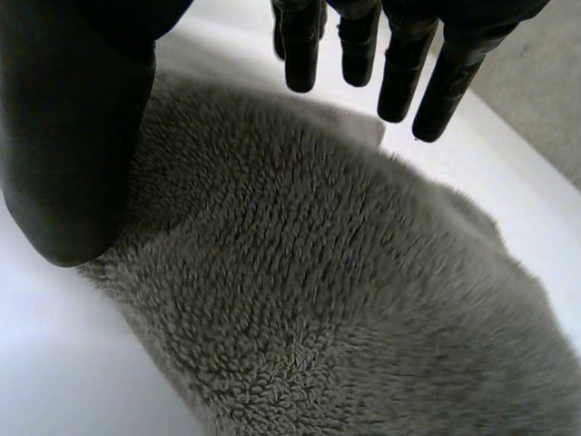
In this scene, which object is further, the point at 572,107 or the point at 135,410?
the point at 572,107

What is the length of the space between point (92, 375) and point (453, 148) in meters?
0.439

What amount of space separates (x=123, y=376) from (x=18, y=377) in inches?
1.79

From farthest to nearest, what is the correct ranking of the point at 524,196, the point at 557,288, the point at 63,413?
the point at 524,196 → the point at 557,288 → the point at 63,413

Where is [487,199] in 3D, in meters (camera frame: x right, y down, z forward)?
(0.220, -0.017, 0.391)

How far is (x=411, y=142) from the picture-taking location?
16.23 inches

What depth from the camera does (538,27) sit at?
570 mm

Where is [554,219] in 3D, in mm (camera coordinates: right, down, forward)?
(320, 5, 425)

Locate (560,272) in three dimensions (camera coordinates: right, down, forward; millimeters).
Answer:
(272, 57, 352)

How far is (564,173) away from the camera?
1.783ft

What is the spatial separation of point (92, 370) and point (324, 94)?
1.146 ft

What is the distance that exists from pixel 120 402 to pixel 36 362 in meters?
0.044

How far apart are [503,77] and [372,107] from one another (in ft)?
1.132

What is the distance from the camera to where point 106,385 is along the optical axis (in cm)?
17.3

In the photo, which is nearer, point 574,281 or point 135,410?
point 135,410

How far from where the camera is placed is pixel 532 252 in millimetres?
357

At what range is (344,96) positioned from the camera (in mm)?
424

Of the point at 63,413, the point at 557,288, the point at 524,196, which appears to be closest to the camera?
the point at 63,413

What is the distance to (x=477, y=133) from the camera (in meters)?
0.516

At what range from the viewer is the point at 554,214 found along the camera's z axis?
0.435 metres

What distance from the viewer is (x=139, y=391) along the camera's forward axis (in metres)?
0.175

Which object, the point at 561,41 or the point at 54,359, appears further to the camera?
the point at 561,41

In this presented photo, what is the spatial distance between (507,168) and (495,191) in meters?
0.090
